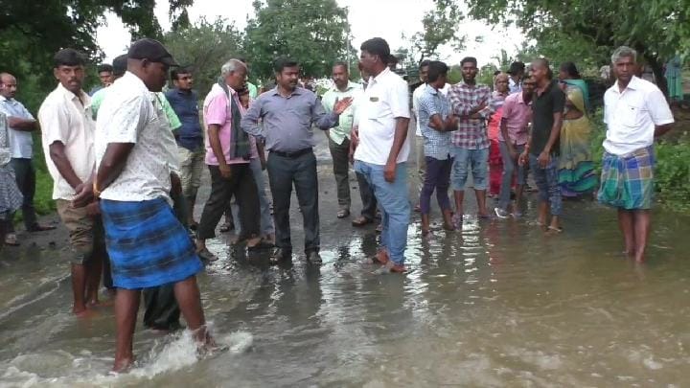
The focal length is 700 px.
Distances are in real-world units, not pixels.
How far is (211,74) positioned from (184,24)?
23548mm

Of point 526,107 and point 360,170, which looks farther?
point 526,107

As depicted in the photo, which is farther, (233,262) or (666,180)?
(666,180)

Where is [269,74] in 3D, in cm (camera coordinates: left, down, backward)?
(475, -757, -4428)

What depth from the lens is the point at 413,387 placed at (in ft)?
11.3

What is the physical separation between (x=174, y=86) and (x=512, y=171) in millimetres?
3905

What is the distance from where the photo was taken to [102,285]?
5.83m

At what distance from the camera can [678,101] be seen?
15367 millimetres

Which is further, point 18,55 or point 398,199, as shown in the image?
point 18,55

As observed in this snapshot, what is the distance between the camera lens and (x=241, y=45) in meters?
45.0

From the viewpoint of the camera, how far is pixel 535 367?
3.61 meters

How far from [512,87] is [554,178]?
12.1 feet

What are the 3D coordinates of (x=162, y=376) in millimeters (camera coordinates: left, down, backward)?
(963, 960, -3697)

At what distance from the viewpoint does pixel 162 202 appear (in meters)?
3.74

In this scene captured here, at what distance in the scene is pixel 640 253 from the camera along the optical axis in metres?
5.60

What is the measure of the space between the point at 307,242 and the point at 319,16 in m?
44.6

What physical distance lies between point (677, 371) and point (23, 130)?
6.32m

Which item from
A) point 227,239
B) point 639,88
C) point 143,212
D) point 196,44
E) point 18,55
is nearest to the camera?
point 143,212

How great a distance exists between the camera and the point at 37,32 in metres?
14.8

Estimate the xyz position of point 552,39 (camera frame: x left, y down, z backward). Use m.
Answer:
(-3.80, -2.82, -12.83)

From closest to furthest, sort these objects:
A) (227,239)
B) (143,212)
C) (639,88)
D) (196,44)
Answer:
(143,212) < (639,88) < (227,239) < (196,44)

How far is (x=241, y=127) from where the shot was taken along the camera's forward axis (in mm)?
6254

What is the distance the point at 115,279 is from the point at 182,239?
406mm
